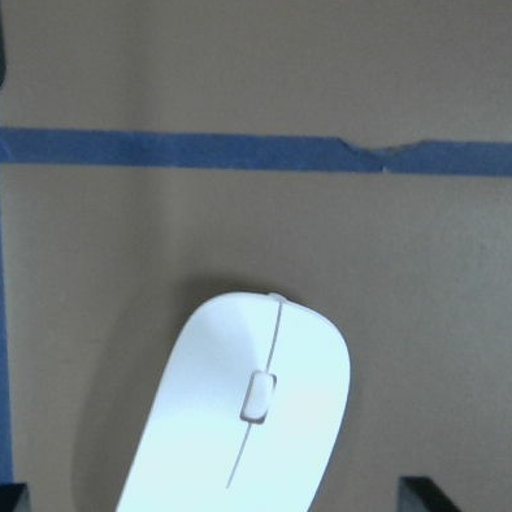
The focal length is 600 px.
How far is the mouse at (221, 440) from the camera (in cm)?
18.8
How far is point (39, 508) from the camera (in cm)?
20.9
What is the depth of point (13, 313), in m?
0.18
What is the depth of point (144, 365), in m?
0.19
